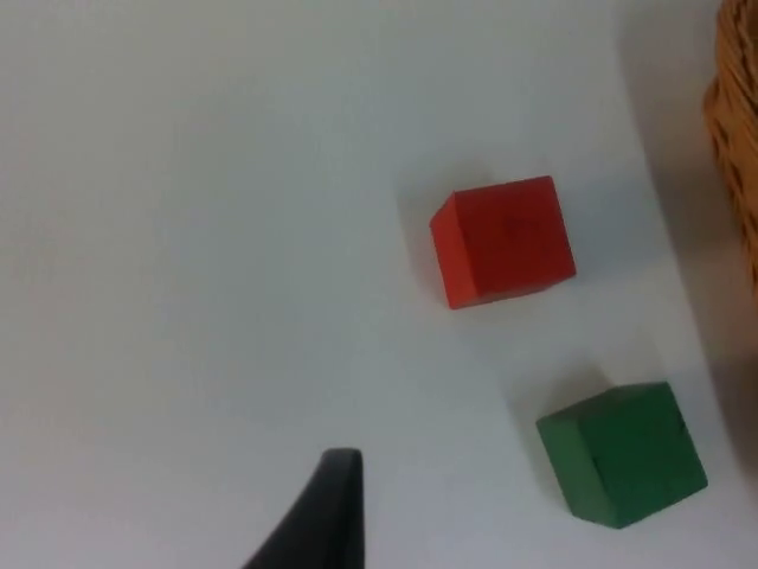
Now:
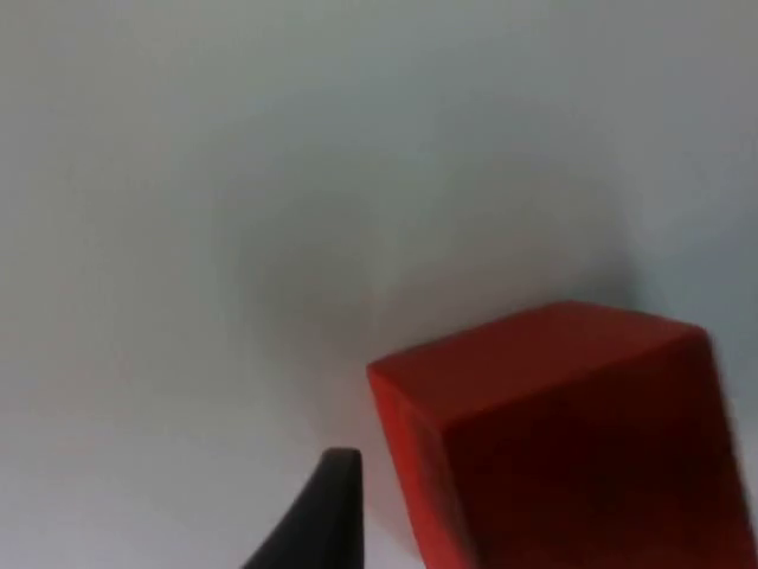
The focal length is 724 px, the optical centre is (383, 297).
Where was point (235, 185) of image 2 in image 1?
[380, 150]
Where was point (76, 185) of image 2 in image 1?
[322, 144]
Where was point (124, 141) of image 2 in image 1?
[341, 131]
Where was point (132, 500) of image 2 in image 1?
[332, 265]
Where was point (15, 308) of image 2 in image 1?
[297, 186]
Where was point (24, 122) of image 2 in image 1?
[307, 121]
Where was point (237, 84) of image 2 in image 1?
[384, 113]
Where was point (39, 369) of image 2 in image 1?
[303, 209]
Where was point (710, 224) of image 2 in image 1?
[588, 185]
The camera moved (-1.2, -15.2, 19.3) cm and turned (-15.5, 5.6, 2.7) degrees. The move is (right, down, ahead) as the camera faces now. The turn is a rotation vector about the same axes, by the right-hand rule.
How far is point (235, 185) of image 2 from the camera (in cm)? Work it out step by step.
Match in image 1: (380, 150)
Lens distortion: small
Corrected for the turn = (380, 150) rotated by (15.5, -5.6, -2.7) degrees = (292, -71)
Disparity in y = -71 - 185 = -256 px
Pixels from centre = -71 - 297 = -368 px
Depth = (focal length · move down - pixels from centre · move ahead) / disparity = (724 · (-15.2) - (-368) · 19.3) / (-256) = (-11004.8 - (-7102.4)) / (-256) = -3902.4 / (-256) = 15.2 cm
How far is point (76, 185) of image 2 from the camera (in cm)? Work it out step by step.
Match in image 1: (322, 144)
Lens distortion: small
Corrected for the turn = (322, 144) rotated by (15.5, -5.6, -2.7) degrees = (226, -78)
Disparity in y = -78 - 185 = -263 px
Pixels from centre = -78 - 297 = -375 px
Depth = (focal length · move down - pixels from centre · move ahead) / disparity = (724 · (-15.2) - (-375) · 19.3) / (-263) = (-11004.8 - (-7237.5)) / (-263) = -3767.3 / (-263) = 14.3 cm
